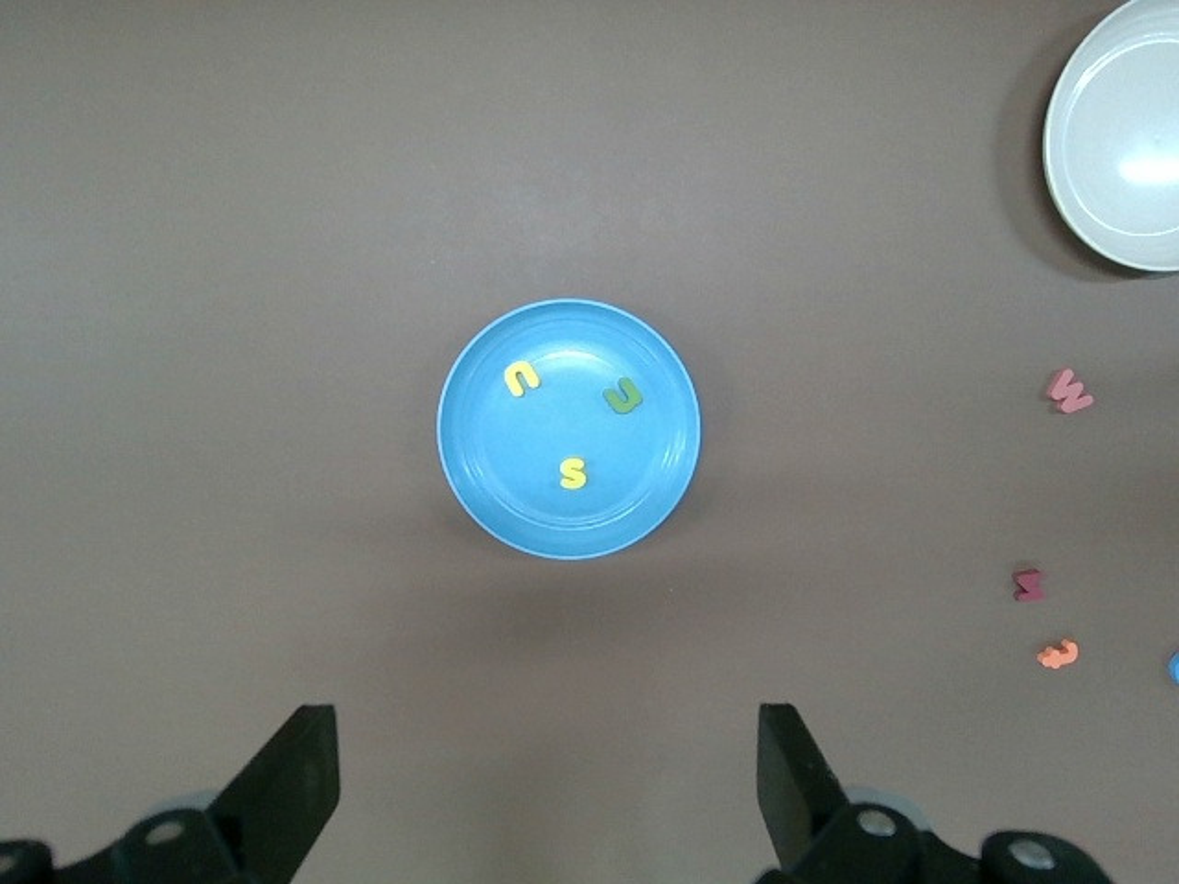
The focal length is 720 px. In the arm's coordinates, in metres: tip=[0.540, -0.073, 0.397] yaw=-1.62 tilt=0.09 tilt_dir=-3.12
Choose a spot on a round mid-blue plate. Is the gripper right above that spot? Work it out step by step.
Round mid-blue plate: at (566, 409)
Spot straight below the gripper: (578, 439)
Offset right in the picture ~ -0.009 m
Offset up in the picture ~ 0.023 m
Picture right, in the arm's axes = (cos(yaw), sin(yaw)) = (cos(-1.62), sin(-1.62)) = (-0.049, -0.999)
Picture up, in the arm's axes = (-sin(yaw), cos(yaw)) = (0.999, -0.049)
Move = offset right * picture right + offset up * picture up = -0.009 * (-0.049, -0.999) + 0.023 * (0.999, -0.049) = (0.023, 0.008) m
Target = tip + move = (0.540, -0.073) + (0.023, 0.008) = (0.563, -0.065) m
Length of the move = sqrt(0.023**2 + 0.008**2) = 0.024 m
Lined up (within 0.02 m)? 0.024 >= 0.02, so no
